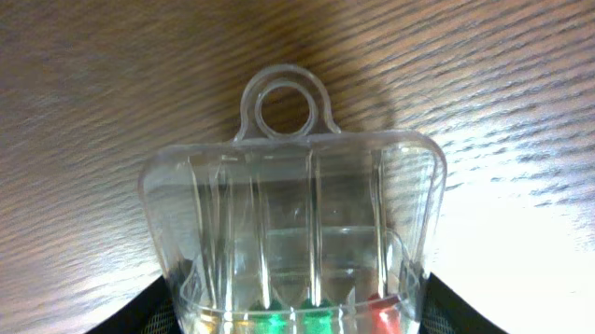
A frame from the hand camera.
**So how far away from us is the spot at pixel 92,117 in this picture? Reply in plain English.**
Somewhere near 0.097 meters.

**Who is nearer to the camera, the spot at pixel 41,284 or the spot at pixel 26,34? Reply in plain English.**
Pretty sure it's the spot at pixel 26,34.

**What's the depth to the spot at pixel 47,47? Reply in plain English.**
Around 0.089 meters.

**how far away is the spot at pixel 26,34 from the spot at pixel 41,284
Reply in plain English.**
0.112 meters or so.

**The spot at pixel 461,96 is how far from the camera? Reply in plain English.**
Roughly 0.084 meters from the viewpoint.

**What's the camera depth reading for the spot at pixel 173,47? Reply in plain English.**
That's 0.085 meters.

